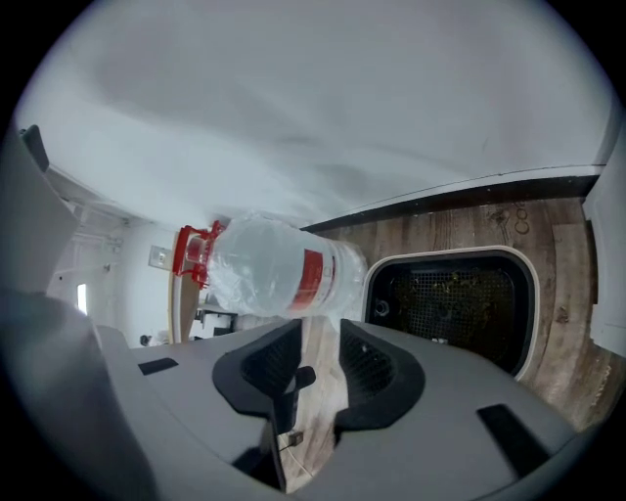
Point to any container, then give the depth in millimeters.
<274, 270>, 318 mm

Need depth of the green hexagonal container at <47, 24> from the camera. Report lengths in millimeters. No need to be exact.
Not in the image.

